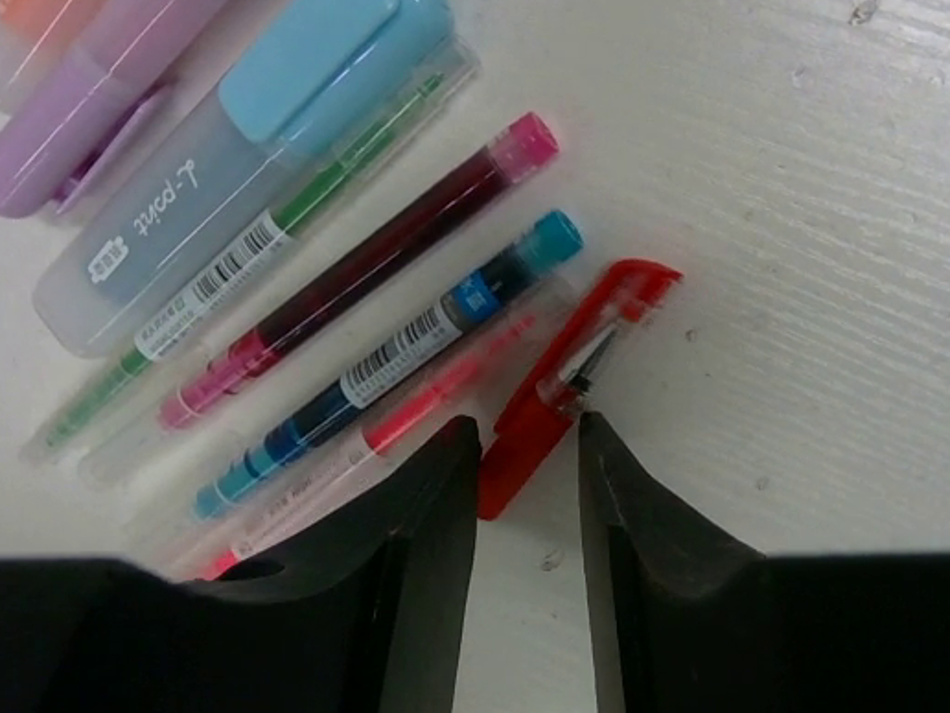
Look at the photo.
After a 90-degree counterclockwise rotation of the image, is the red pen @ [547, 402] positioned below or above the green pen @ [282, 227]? Above.
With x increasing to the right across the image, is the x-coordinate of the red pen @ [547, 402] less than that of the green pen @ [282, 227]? No.
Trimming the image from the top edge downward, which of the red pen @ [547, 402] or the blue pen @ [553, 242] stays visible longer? The red pen.
